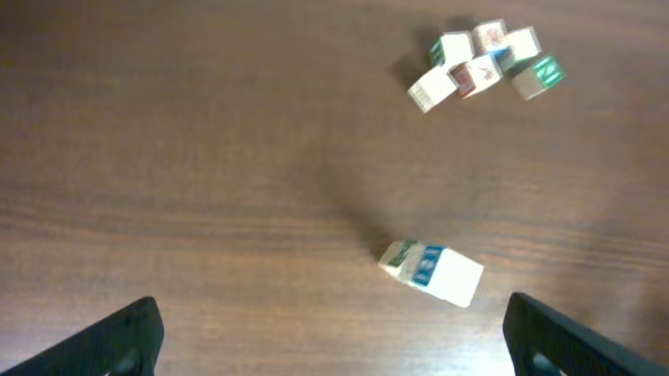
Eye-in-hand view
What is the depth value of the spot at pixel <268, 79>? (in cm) 35.4 cm
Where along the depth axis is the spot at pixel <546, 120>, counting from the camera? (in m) 0.400 m
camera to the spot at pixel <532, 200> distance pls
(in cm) 38.4 cm
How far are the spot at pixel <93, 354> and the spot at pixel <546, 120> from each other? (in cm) 45.6 cm
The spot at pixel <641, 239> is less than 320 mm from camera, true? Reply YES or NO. NO
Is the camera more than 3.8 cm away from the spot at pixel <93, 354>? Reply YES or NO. YES
